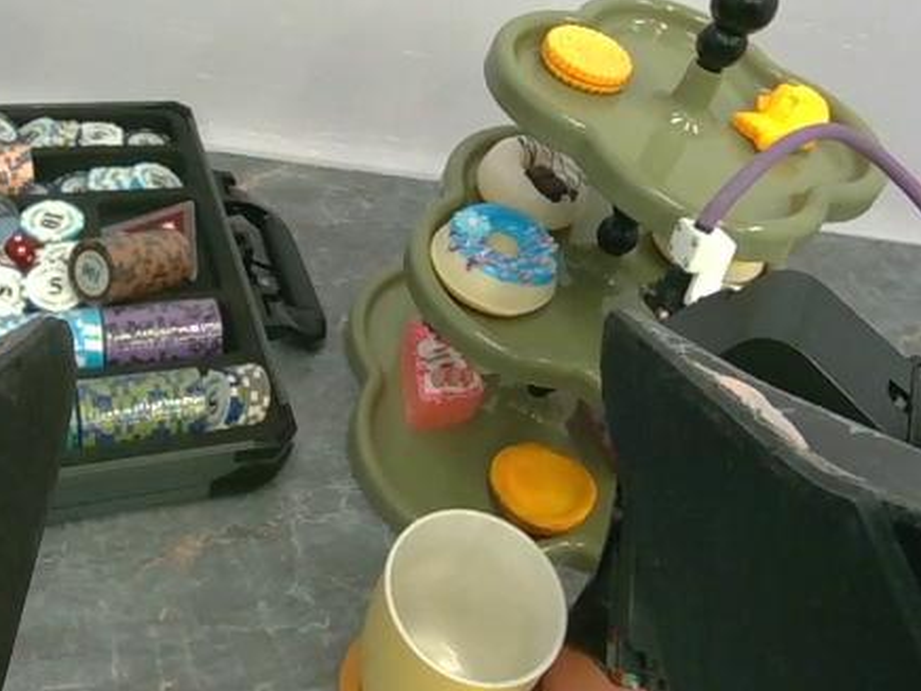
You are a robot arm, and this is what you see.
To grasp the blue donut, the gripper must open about 5.8 centimeters.
